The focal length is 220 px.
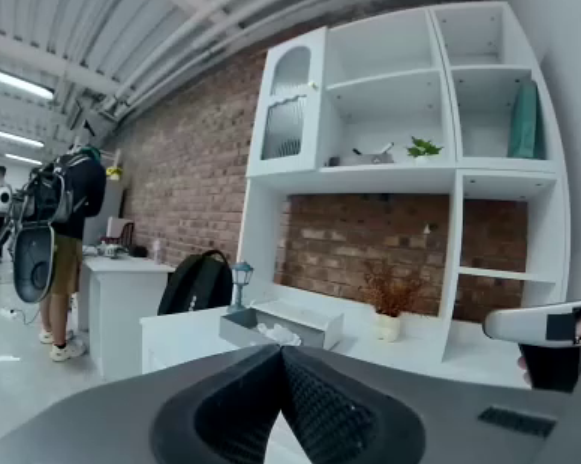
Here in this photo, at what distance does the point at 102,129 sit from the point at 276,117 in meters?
3.527

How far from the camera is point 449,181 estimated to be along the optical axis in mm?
609

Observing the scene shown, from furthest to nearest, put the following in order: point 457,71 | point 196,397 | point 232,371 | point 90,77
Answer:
1. point 90,77
2. point 457,71
3. point 232,371
4. point 196,397

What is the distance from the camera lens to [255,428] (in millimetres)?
80

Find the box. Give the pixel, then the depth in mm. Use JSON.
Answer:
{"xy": [277, 331], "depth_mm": 559}

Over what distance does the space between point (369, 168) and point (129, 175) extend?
8.860ft

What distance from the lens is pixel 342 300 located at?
846 millimetres

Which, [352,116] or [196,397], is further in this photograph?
[352,116]

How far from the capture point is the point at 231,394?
69mm

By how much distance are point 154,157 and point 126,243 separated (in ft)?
2.963

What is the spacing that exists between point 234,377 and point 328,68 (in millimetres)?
980

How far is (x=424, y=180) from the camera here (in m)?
0.636

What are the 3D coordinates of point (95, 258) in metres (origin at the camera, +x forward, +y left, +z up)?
(1.276, 1.377, -0.183)

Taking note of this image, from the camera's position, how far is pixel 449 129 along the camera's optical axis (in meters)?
0.519

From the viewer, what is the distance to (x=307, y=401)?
0.081 meters

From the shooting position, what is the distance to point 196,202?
1492 mm

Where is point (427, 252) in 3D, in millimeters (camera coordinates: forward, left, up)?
(784, -516, -74)

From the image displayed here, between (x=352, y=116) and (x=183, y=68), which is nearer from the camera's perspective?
(x=352, y=116)
